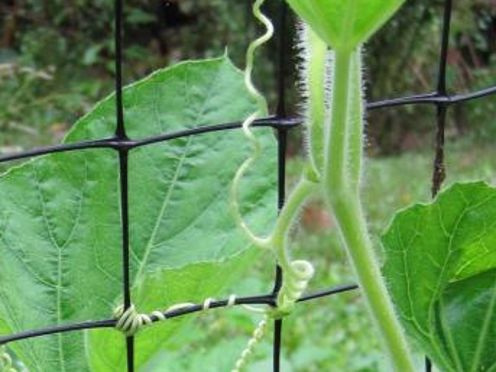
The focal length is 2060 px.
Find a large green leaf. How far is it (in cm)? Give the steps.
Pixel: (83, 227)
Endpoints: (16, 352), (242, 80)
Apparent size = √((242 − 16)² + (352 − 80)²) = 354 px
Real size ≈ 11.0 cm
Depth = focal length × real size ÷ apparent size = 2060 × 11.0 ÷ 354 = 64.0 cm
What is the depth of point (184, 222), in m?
0.65
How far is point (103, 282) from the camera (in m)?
0.64
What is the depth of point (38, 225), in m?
0.64
